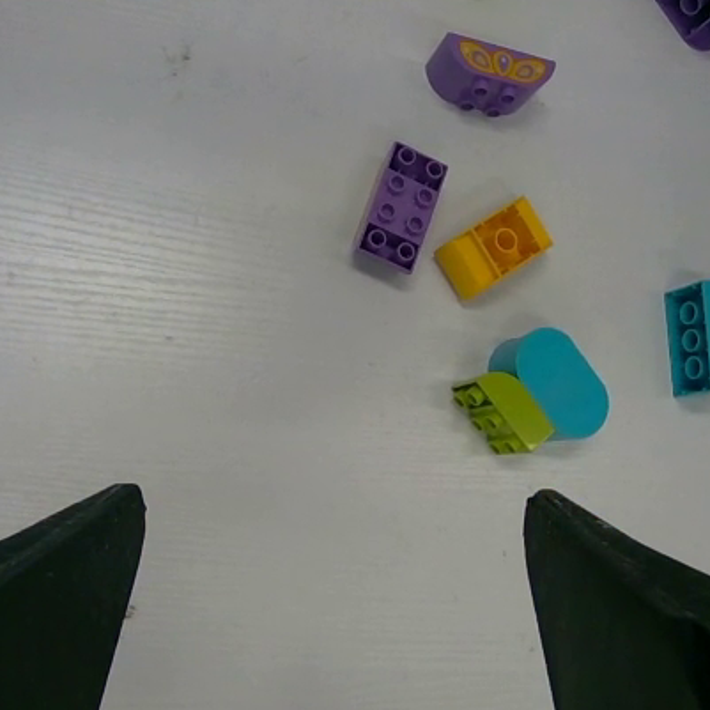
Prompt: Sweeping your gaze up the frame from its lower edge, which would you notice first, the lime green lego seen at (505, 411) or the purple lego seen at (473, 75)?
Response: The lime green lego.

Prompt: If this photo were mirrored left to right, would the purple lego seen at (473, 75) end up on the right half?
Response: No.

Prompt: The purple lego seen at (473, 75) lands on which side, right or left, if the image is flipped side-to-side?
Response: Left.

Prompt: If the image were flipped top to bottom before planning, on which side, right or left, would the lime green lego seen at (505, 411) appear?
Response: Right.

